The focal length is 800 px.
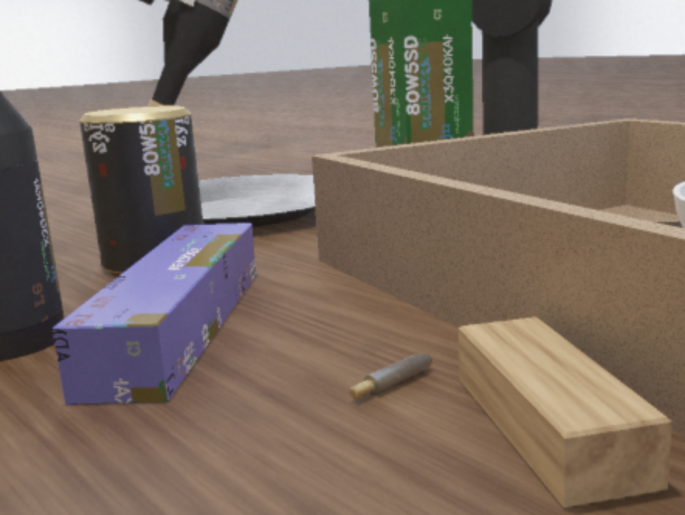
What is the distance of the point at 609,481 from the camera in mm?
251

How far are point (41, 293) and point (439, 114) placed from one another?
0.418m

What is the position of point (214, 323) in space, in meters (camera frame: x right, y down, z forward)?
(-0.069, 0.036, 0.434)

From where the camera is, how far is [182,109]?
1.825 feet

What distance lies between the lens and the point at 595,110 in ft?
5.149

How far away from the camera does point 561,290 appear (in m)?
0.341

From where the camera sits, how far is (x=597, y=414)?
0.255m

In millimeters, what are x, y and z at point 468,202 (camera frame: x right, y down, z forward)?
(62, -27, 393)

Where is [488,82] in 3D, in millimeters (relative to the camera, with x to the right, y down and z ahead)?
(162, -192, 880)

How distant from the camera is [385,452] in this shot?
0.973 ft

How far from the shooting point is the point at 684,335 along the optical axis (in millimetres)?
284

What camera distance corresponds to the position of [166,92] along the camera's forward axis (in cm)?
103.5

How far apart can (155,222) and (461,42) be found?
0.338 meters

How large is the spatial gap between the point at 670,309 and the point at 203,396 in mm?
199

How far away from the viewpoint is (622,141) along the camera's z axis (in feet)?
2.182

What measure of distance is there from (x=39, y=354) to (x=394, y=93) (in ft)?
1.370
